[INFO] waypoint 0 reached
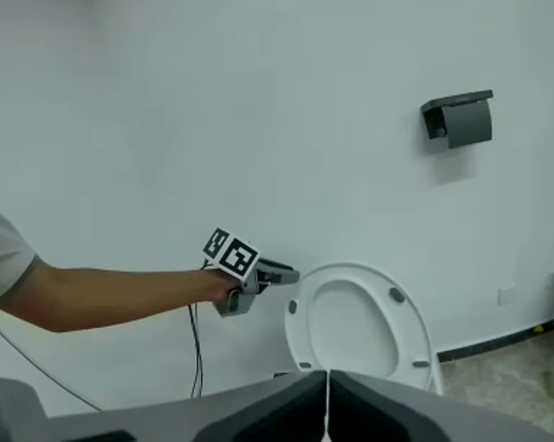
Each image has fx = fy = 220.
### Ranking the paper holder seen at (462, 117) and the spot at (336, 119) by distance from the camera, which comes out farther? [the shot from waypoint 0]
spot at (336, 119)

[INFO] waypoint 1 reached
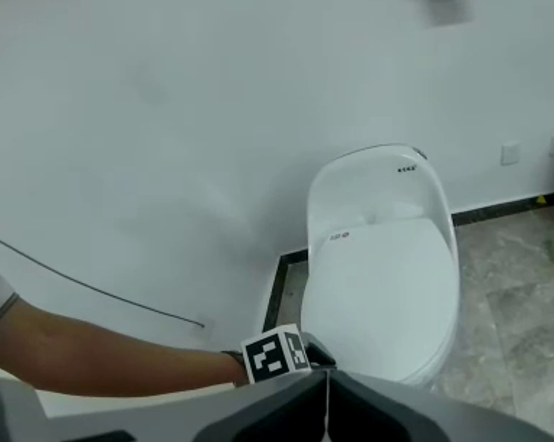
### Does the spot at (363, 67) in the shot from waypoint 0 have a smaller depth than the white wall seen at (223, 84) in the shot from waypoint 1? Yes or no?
yes

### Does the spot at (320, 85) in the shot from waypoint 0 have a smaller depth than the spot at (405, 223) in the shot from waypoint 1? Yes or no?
no

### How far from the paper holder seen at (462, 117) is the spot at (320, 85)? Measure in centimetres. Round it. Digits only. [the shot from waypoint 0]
40

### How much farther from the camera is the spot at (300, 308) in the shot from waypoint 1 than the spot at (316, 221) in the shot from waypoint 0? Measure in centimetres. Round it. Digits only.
33

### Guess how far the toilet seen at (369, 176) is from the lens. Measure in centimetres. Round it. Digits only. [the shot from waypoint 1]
56

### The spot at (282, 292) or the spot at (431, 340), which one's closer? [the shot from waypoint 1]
spot at (431, 340)

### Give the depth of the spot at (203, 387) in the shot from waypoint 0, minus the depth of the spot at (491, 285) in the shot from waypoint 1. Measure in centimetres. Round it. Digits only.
17

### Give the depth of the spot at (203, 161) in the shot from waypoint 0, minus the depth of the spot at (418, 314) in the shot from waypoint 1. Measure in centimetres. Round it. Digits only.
48

